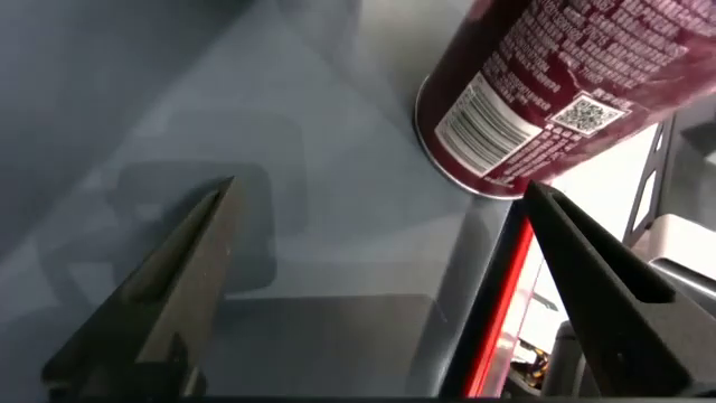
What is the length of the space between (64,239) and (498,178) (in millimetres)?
144

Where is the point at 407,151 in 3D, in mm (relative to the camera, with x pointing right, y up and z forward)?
(20, 22, 143)

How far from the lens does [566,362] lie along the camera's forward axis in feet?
1.328

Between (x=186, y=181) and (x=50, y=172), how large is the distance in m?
0.043

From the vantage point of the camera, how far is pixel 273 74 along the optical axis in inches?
5.75

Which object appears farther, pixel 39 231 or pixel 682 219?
pixel 682 219

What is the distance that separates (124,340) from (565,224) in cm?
10.8

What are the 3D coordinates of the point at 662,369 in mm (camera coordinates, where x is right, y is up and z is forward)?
(58, -30, 69)

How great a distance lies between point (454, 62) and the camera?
0.117 metres

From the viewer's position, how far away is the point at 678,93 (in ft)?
0.272

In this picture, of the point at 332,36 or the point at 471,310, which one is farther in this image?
the point at 332,36

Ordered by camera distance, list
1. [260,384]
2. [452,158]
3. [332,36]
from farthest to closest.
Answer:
[332,36]
[452,158]
[260,384]

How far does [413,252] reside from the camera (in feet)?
0.428

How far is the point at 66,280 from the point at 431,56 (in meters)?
0.158

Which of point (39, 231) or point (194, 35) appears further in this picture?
point (194, 35)

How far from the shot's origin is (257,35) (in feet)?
0.495

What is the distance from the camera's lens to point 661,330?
0.235 feet

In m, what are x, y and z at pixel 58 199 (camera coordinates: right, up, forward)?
(-0.097, 0.003, 0.118)

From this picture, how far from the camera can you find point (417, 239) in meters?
0.132

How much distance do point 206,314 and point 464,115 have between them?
0.314 feet

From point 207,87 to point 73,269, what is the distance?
76mm

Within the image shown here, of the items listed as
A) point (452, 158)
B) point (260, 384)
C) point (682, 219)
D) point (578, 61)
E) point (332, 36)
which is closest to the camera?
point (578, 61)

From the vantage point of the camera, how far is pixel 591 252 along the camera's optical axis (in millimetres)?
91
